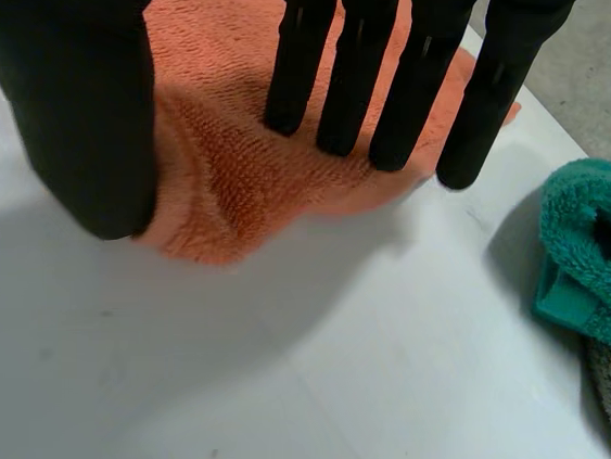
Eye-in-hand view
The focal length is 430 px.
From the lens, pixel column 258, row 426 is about 10 cm away.
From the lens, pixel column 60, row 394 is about 9 cm away.
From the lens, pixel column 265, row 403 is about 11 cm away.
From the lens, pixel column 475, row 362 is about 16 cm away.
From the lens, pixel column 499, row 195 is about 26 cm away.
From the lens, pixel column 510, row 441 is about 15 cm away.
